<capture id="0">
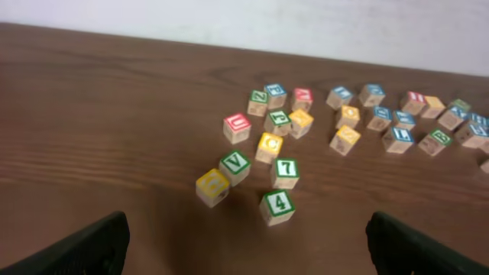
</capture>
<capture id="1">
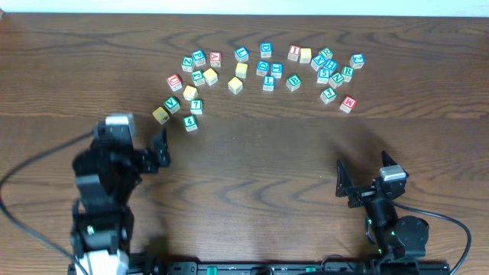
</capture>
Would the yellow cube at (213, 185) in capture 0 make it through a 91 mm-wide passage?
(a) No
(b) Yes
(b) Yes
